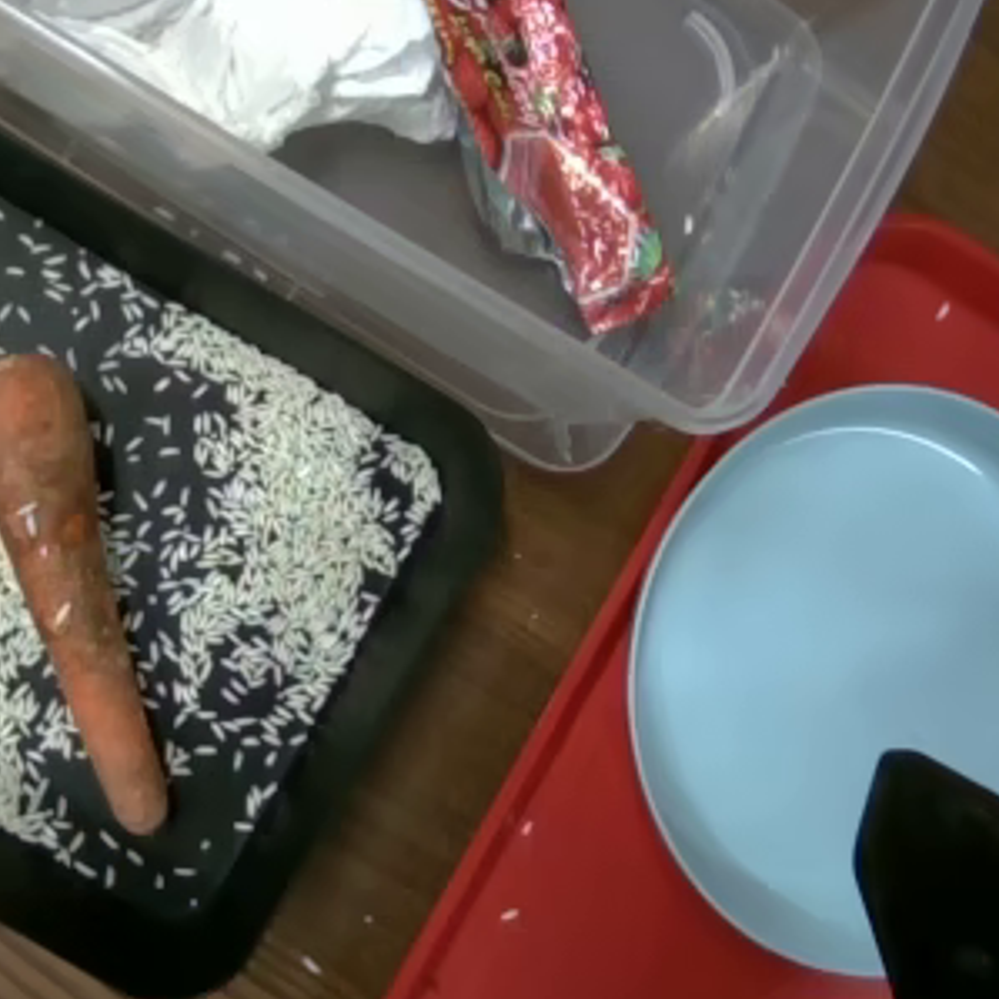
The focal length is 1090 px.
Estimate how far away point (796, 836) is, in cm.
35.3
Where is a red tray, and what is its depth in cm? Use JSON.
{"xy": [576, 933], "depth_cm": 34.4}
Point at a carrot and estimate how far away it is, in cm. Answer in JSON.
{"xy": [25, 422], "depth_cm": 30.5}
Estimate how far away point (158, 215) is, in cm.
34.0
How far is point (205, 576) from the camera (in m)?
0.341
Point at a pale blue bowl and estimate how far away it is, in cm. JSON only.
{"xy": [887, 606], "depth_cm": 36.7}
